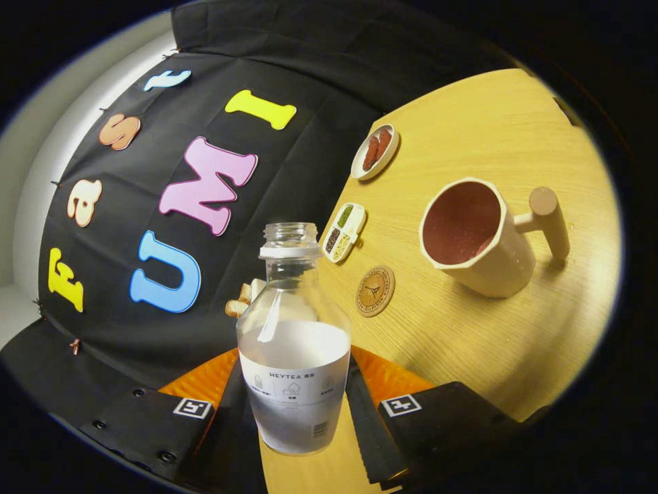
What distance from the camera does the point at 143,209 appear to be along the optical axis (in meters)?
0.594

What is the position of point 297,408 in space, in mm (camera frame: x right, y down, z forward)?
(-13, 94, 85)

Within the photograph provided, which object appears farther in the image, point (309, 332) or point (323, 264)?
point (323, 264)

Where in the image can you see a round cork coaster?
(375, 291)

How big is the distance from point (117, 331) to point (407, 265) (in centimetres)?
108.4

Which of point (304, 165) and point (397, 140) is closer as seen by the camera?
point (397, 140)

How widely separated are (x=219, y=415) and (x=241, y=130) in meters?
0.904

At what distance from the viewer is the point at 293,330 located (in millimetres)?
94

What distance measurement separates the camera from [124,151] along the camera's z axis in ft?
1.762

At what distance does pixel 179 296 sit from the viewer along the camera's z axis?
0.653 metres

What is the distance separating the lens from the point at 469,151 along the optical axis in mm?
320

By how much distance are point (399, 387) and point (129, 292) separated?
3.076 feet

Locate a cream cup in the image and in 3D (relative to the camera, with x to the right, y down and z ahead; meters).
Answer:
(474, 236), at (0.146, -0.014, 0.190)

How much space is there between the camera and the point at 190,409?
0.167 feet

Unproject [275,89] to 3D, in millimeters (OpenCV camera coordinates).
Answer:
(-194, -784, 716)

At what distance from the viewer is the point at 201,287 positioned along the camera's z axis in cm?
67.7

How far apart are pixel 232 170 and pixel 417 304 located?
727 millimetres

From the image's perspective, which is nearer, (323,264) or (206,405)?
(206,405)

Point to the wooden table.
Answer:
[506,343]

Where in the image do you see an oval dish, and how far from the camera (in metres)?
(374,151), 0.613 metres

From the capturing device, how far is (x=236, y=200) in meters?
0.702
